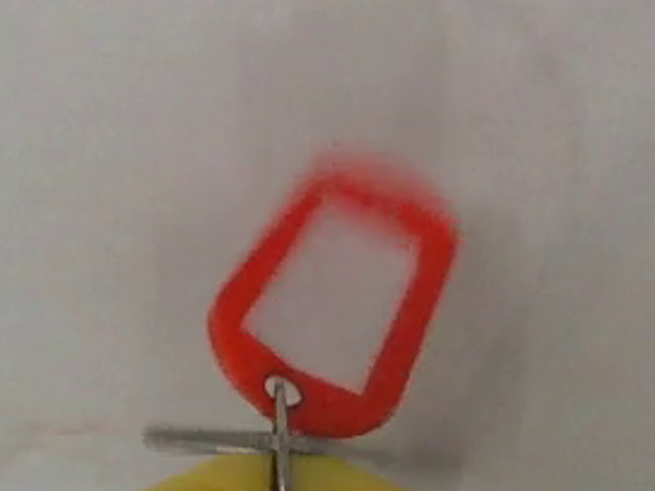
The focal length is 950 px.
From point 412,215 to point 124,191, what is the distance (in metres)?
0.041

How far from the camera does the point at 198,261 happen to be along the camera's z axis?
0.443ft

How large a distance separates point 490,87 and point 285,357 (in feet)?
0.156

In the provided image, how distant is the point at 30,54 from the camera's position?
0.130 metres

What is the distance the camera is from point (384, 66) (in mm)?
130

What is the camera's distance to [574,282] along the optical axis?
135 mm

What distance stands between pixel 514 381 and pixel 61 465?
0.220ft

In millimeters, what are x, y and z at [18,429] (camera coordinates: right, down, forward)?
(-46, 27, 140)

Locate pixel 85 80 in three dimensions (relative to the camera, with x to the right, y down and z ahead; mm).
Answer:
(-34, -23, 131)

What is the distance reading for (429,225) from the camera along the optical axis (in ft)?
0.440

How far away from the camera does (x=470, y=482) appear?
140 millimetres

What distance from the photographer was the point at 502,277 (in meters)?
0.135

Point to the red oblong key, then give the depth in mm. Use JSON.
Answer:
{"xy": [417, 306], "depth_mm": 136}

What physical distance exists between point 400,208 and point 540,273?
2.1 centimetres

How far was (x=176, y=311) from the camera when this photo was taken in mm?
136
